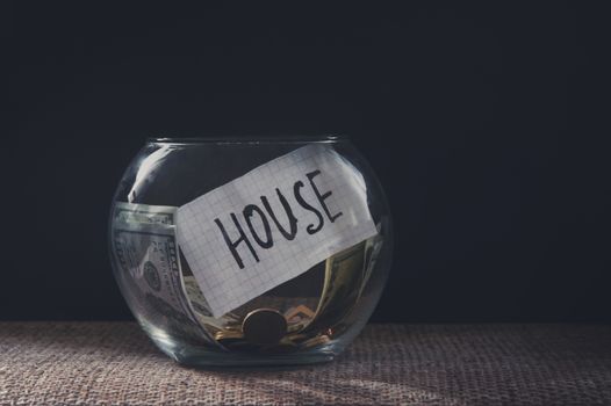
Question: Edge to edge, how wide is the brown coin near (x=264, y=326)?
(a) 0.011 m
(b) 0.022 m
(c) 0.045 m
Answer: (b)

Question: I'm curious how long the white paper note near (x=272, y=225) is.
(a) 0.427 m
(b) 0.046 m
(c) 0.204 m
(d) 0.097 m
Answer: (d)

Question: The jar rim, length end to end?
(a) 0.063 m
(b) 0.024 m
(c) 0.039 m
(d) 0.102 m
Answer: (d)

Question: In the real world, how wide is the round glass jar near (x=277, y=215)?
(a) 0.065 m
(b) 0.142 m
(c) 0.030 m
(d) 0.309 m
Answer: (b)

